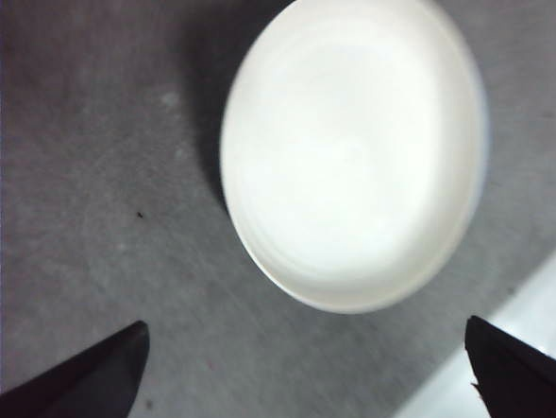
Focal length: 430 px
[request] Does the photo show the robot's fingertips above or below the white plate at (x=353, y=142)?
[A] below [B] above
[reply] A
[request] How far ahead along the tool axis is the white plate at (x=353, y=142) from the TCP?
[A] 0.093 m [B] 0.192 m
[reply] B
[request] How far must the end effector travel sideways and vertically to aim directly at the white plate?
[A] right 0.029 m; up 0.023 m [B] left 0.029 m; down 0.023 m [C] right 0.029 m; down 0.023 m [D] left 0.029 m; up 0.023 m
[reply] A
